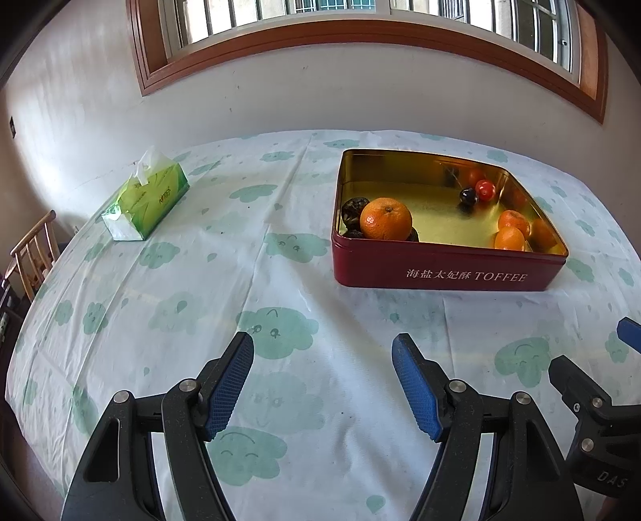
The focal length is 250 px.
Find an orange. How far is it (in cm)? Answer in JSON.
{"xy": [386, 217], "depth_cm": 18.0}
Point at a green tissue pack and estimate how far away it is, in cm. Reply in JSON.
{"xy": [156, 185], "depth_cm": 29.0}
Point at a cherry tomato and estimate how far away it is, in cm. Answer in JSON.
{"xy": [486, 188], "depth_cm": 26.7}
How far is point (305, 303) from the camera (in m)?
0.197
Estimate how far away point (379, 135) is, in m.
0.435
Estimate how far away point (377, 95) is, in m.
0.495
